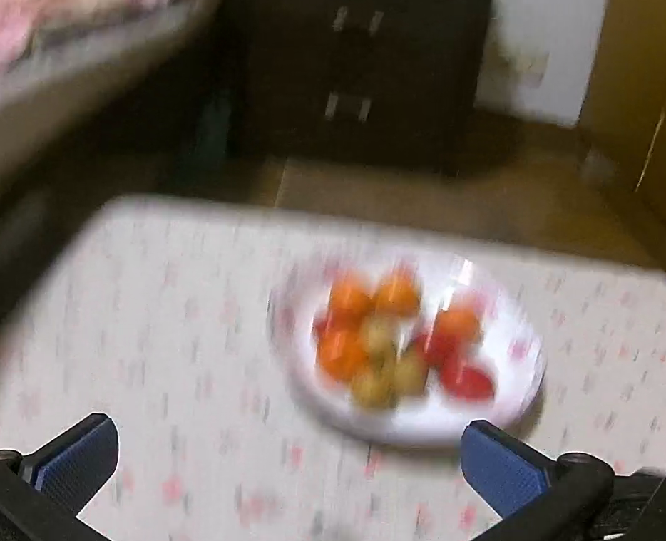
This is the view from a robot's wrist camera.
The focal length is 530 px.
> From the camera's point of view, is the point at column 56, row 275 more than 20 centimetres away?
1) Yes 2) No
1)
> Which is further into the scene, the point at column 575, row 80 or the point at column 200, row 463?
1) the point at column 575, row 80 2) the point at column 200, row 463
1)
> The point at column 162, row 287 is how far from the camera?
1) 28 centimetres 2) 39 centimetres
2)
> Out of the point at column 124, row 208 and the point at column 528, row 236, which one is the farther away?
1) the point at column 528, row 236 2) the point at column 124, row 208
1)
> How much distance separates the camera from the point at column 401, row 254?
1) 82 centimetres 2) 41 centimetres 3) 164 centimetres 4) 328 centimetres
2)
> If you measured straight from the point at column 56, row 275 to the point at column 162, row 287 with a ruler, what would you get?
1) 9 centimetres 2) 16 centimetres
1)
